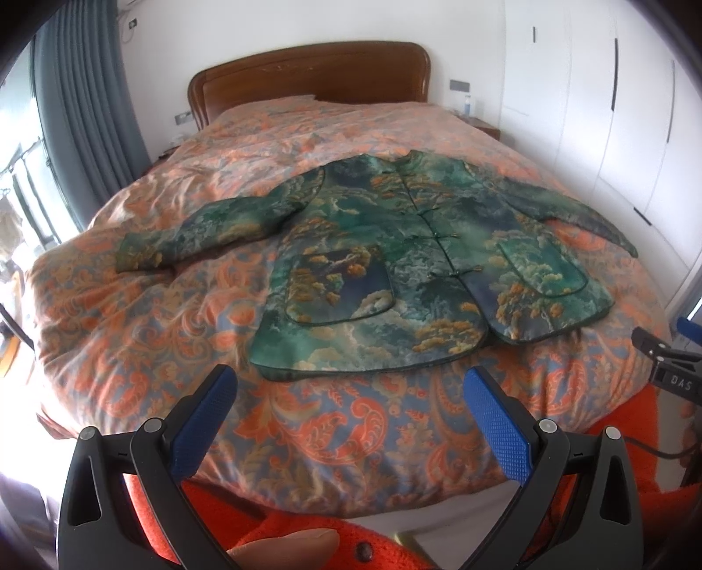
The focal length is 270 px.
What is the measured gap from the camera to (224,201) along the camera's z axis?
532mm

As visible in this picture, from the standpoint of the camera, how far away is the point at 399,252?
0.396 meters

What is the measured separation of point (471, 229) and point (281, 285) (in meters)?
0.343

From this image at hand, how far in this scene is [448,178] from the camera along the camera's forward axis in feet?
1.955

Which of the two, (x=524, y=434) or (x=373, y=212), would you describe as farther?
(x=373, y=212)

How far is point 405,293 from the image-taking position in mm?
331

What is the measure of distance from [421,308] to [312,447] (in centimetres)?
20.0

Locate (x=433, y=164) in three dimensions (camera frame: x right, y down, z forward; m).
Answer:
(0.226, -0.338, 0.636)

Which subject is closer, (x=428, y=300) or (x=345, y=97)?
(x=428, y=300)

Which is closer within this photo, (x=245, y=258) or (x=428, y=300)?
(x=428, y=300)

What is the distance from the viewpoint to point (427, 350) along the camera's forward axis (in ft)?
0.893

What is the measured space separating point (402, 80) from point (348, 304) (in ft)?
6.706

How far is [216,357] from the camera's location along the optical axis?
1.061ft

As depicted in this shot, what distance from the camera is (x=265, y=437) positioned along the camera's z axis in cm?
25.7

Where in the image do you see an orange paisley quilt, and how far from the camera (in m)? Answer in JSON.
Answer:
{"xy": [306, 430], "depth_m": 0.261}

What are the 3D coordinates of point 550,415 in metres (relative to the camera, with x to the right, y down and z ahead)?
(0.244, 0.149, 0.230)

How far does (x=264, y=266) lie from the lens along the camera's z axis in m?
0.446

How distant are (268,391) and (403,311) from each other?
187 mm

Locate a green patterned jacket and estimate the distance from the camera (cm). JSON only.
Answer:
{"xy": [395, 263], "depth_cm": 37.8}
